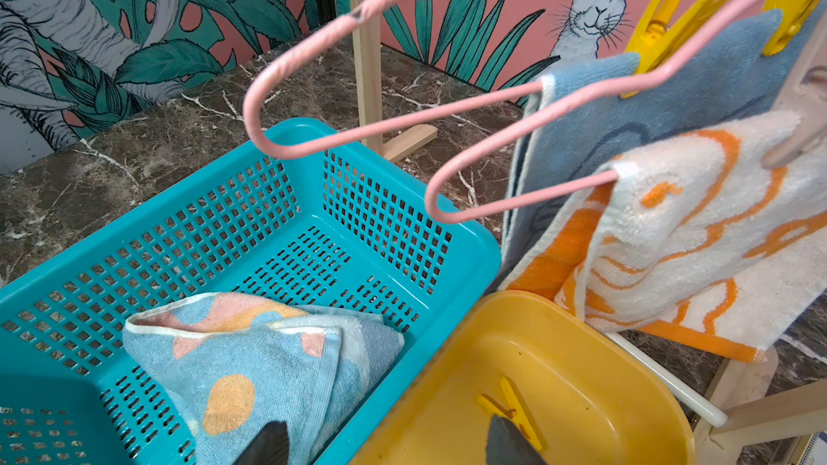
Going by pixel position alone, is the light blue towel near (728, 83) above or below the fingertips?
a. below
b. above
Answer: b.
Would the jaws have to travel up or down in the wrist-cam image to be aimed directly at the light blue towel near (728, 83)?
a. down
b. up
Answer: b.
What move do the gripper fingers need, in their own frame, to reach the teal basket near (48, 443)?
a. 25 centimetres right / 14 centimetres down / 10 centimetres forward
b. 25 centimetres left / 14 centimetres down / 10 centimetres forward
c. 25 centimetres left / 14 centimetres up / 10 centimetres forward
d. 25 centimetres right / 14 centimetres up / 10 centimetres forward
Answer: b.
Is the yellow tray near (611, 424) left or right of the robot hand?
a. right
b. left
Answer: a.
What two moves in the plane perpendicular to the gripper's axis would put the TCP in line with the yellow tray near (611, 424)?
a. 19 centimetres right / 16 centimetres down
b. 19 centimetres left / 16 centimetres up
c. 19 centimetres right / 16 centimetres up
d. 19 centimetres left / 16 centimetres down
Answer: a.
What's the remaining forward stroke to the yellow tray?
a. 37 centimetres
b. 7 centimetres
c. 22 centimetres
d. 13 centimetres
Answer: d.
